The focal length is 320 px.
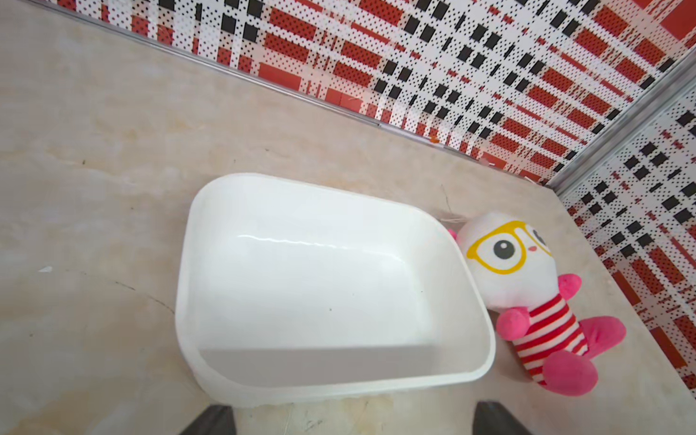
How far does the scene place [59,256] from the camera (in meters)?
0.230

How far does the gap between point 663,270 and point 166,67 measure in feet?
2.887

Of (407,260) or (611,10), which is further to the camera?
(611,10)

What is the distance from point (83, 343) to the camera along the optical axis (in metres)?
0.204

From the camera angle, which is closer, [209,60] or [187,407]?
[187,407]

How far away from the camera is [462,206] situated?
0.512m

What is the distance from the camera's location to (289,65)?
542 millimetres

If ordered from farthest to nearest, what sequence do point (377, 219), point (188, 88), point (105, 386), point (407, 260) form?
point (188, 88)
point (407, 260)
point (377, 219)
point (105, 386)

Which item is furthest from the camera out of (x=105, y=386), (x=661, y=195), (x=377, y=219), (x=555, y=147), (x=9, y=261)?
(x=555, y=147)

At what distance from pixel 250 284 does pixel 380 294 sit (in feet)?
0.425

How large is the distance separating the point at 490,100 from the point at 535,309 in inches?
17.25

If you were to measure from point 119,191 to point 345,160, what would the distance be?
0.267 meters

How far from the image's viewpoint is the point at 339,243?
335 mm

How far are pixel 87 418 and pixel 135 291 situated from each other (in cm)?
7.9

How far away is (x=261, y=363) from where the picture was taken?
0.777 ft

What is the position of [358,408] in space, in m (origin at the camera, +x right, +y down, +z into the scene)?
(0.009, 0.144, 0.248)

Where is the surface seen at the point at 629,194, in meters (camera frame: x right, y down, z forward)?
(0.586, -0.042, 0.661)

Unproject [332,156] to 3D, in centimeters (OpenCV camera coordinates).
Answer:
(-2.0, -7.8, 44.9)

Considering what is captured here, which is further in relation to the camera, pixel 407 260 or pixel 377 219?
pixel 407 260

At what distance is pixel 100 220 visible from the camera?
10.19 inches

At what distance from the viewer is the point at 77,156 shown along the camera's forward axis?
0.941 ft

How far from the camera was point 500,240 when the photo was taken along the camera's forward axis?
0.345m

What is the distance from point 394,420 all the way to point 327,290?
0.385 ft
